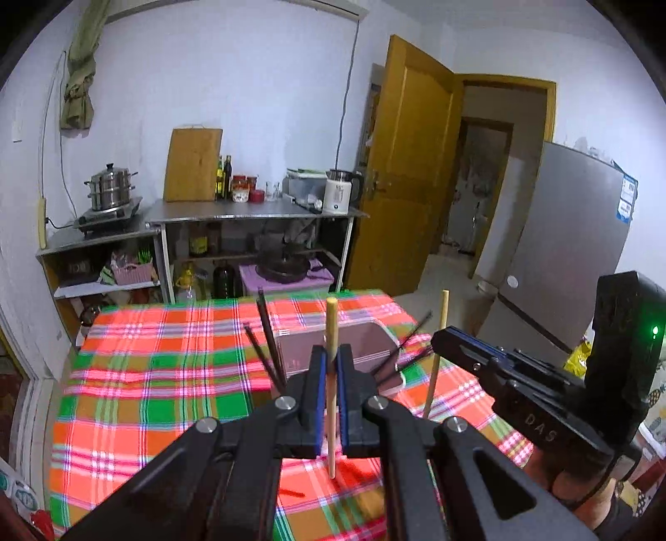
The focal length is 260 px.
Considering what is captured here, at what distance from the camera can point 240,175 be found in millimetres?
1392

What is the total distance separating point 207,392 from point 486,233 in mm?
3130

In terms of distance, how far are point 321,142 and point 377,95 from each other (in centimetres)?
59.7

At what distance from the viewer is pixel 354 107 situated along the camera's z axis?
147.9 centimetres

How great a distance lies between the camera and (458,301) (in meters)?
2.236

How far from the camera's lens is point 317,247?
1738 mm

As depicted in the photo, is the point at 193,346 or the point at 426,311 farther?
the point at 426,311

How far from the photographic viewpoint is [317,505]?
0.218 metres

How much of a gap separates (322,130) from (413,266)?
1280 mm

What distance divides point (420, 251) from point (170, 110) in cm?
207.4

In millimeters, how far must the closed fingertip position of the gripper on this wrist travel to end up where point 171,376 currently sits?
337

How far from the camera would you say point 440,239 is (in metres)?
3.222

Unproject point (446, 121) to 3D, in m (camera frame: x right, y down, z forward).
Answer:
(0.866, -1.216, 1.463)

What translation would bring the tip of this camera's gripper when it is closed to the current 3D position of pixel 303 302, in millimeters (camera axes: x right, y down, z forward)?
(-60, 4, 471)

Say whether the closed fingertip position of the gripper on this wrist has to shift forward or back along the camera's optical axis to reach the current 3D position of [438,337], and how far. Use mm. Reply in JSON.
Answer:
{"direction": "forward", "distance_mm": 32}

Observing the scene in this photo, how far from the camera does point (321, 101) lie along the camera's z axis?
1367 mm

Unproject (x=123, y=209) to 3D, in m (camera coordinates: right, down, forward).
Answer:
(-0.935, -0.345, 0.842)

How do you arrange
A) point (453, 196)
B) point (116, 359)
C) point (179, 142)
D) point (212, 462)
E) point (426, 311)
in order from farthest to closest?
1. point (453, 196)
2. point (426, 311)
3. point (179, 142)
4. point (116, 359)
5. point (212, 462)

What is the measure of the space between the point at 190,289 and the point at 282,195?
2.685 ft

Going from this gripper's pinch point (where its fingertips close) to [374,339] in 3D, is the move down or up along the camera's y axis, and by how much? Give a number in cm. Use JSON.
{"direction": "down", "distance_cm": 3.6}

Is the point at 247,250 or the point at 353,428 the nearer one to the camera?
the point at 353,428

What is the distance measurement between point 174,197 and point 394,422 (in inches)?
62.21

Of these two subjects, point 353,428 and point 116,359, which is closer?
point 353,428

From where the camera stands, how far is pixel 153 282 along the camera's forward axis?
40.35 inches

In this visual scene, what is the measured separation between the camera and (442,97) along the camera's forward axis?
1.331 metres

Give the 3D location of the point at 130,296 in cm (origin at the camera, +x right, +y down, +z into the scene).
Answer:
(-113.8, 5.7, 114.3)

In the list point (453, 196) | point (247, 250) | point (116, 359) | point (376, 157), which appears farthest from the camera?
point (453, 196)
